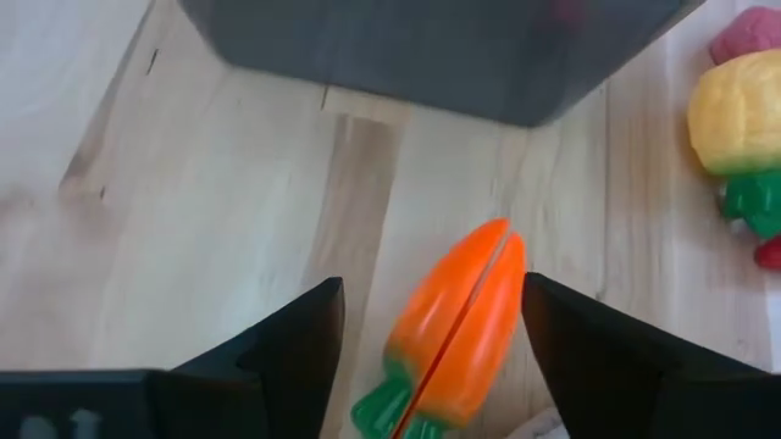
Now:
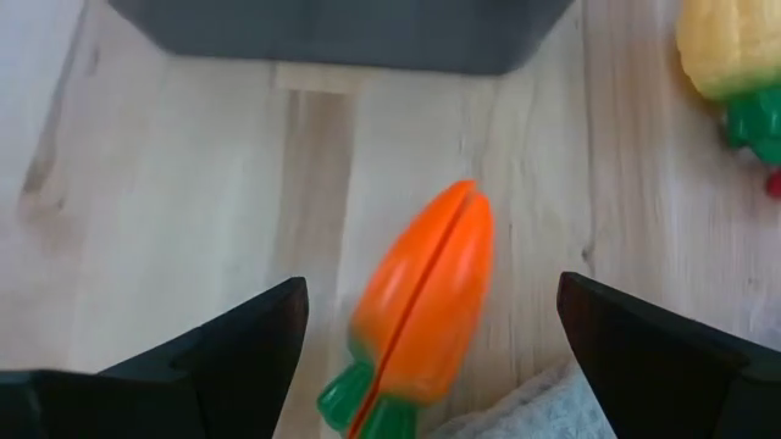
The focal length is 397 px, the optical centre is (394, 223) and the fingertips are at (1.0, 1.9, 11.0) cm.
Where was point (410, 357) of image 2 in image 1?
[449, 379]
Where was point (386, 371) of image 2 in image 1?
[425, 390]
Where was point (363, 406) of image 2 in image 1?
[400, 422]
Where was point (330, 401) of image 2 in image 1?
[364, 414]
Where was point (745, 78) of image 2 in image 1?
[746, 160]
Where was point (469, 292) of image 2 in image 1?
[503, 323]
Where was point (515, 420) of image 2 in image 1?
out of view
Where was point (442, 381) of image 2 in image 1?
[475, 404]
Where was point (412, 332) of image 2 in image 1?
[452, 356]
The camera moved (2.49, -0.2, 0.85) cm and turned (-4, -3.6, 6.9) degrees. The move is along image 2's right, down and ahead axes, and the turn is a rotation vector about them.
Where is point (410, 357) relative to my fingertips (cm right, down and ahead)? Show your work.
In image 1: (449, 379)
Lens distortion: small
With the camera's turn undone = (449, 379) rotated by (4, 3.6, -6.9) degrees = (490, 340)
Shift in x = 490 − 410 = 80 px
Pixels from centre = 490 − 394 = 96 px
Depth = (focal length × move right − pixels from centre × move ahead) / shift = (397 × 2.49 − 96 × 0.85) / 80 = (988.53 − 81.6) / 80 = 906.93 / 80 = 11.3 cm
Right of the camera = (x − centre x) × depth / focal length = (410 − 394) × 11.3 / 397 = 0.5 cm
Down from the camera = (y − centre y) × depth / focal length = (357 − 223) × 11.3 / 397 = 3.8 cm
From the fingertips = (right, down, depth) − fingertips = (0.5, 3.8, 11.3) − (1.0, 1.9, 11.0) = (-0.5, 1.9, 0.3) cm
Between the fingers? no
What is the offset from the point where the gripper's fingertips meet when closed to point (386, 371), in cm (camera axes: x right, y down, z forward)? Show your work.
In image 1: (425, 390)
Lens distortion: small
With the camera's turn undone = (425, 390) rotated by (4, 3.6, -6.9) degrees = (467, 353)
Shift in x = 467 − 386 = 81 px
Pixels from centre = 467 − 394 = 73 px
Depth = (focal length × move right − pixels from centre × move ahead) / shift = (397 × 2.49 − 73 × 0.85) / 81 = (988.53 − 62.05) / 81 = 926.48 / 81 = 11.4 cm
Right of the camera = (x − centre x) × depth / focal length = (386 − 394) × 11.4 / 397 = -0.2 cm
Down from the camera = (y − centre y) × depth / focal length = (371 − 223) × 11.4 / 397 = 4.2 cm
From the fingertips = (right, down, depth) − fingertips = (-0.2, 4.2, 11.4) − (1.0, 1.9, 11.0) = (-1.2, 2.3, 0.4) cm
Between the fingers? no
